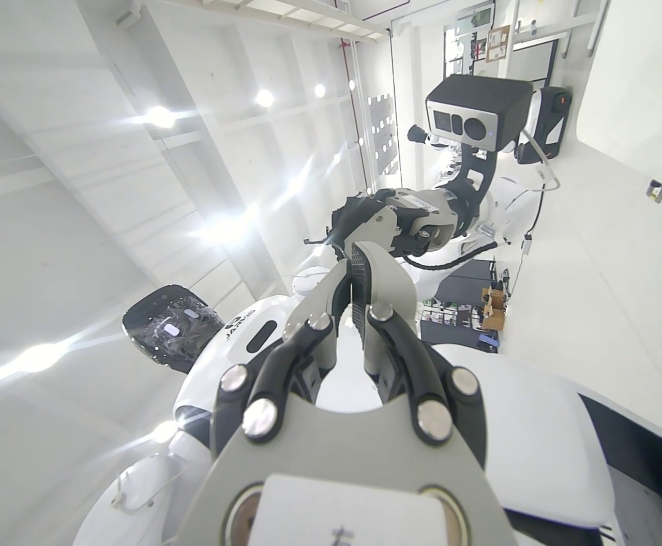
**Question:** Determine the distance from point column 573, row 510 to point column 193, row 356. [meters] A rough figure will do. Just the number.
**Answer:** 0.7

**Question:** Give me the direct distance from point column 277, row 210 to point column 140, row 276. [meters] A rough figure will do. Just the number.
**Answer:** 2.8

**Question:** depth from camera for point column 277, row 210
[meters] A rough figure will do. Just the number.
**Answer:** 5.5

**Question:** Which of these two is further from the camera: point column 509, row 449, point column 288, row 14?
**Answer:** point column 288, row 14

**Question:** Roughly how far is point column 509, row 449 from point column 397, row 142 in the actual scene? [meters] A rough figure will do. Just the number.
**Answer:** 8.3

**Question:** What's the distance to point column 397, row 142 from the camera position? [meters] A rough figure will do. Just the number.
**Answer:** 7.4

**Question:** what is distance of point column 573, row 510 to the camera
[meters] A rough figure will do. Just the number.
**Answer:** 0.2

